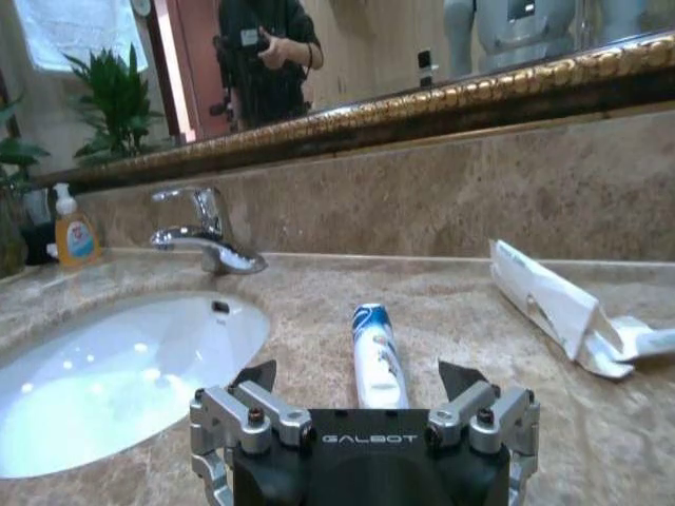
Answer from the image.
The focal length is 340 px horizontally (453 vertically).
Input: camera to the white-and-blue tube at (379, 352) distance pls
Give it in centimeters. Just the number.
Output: 25.3
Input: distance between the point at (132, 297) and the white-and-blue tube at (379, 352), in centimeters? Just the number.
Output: 51.3
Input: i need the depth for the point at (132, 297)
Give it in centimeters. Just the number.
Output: 59.0
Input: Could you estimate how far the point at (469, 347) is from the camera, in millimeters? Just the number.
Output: 313
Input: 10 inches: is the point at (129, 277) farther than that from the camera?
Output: yes
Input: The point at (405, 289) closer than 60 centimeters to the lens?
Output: yes
